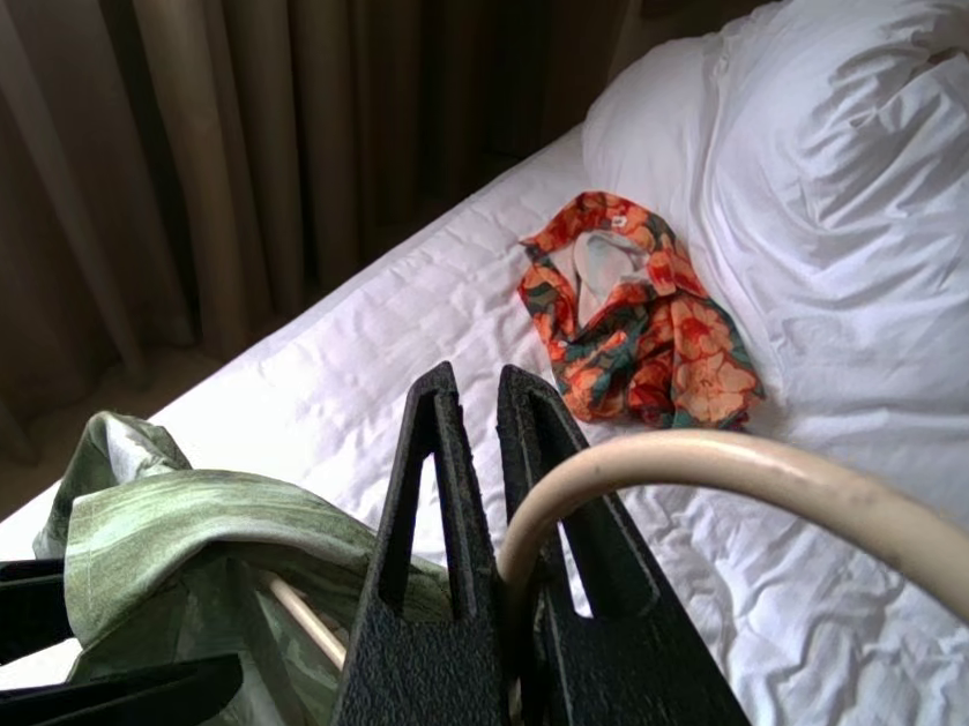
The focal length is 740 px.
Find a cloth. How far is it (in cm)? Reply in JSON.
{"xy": [650, 361], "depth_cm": 93.5}
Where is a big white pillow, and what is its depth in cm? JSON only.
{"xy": [938, 296], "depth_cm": 79.8}
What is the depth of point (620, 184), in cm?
115.7
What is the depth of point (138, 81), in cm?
158.9
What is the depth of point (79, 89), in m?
1.514
